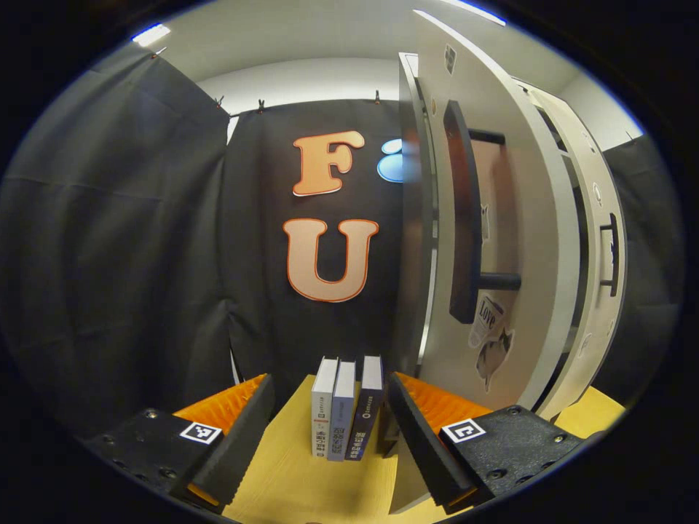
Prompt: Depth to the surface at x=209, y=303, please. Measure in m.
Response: Around 0.679 m.

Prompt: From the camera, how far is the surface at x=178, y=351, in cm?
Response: The depth is 52.4 cm.

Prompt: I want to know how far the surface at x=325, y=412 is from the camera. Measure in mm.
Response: Close to 335 mm.

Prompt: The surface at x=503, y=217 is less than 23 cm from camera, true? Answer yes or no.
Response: yes

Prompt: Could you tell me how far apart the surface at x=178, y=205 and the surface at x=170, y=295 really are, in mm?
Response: Just about 322 mm.

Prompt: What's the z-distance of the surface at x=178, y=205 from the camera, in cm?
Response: 57.2 cm or so.

